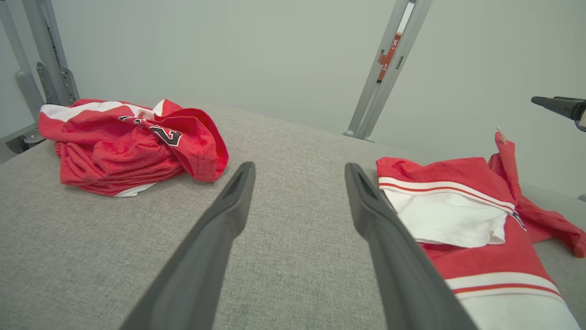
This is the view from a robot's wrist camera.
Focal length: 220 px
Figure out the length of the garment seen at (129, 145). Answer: 18.1 centimeters.
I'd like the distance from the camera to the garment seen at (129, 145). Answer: 21.8 centimeters.
